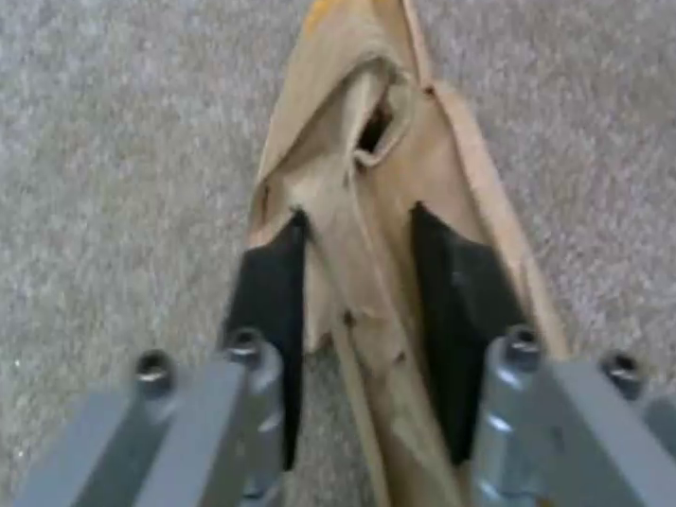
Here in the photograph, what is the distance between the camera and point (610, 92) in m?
0.151

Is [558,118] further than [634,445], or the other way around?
[558,118]

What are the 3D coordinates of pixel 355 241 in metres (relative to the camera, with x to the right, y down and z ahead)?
(0.004, -0.002, 0.115)

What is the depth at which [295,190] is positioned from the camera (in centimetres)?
12.5

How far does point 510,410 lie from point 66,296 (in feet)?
0.466

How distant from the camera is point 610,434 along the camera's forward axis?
6.7 cm

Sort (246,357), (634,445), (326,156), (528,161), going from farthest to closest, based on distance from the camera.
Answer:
1. (528,161)
2. (326,156)
3. (246,357)
4. (634,445)

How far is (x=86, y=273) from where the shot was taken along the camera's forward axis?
154mm

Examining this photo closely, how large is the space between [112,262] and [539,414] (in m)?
0.135

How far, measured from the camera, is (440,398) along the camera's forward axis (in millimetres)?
108

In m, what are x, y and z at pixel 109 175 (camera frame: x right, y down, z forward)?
(-0.082, -0.021, 0.160)

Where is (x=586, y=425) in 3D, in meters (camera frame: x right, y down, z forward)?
(0.036, 0.019, 0.069)

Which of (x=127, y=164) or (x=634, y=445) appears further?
(x=127, y=164)

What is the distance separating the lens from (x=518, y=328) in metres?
0.090

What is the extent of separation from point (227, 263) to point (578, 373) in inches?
4.19

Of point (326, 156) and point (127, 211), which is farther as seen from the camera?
point (127, 211)

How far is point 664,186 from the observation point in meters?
0.144

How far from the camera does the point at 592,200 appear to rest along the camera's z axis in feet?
0.478

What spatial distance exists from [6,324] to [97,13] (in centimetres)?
9.3

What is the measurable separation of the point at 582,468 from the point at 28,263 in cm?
17.0

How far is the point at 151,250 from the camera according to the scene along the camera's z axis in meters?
0.154

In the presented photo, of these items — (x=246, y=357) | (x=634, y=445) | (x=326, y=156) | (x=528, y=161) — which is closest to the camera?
(x=634, y=445)

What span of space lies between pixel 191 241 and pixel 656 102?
6.05 inches
